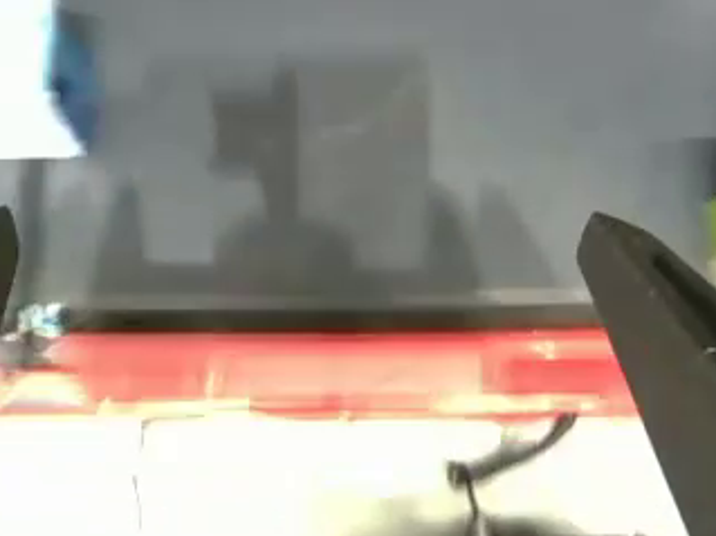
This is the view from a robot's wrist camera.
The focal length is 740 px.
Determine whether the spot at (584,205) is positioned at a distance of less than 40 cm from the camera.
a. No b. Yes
b
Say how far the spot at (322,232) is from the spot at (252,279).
26 mm.
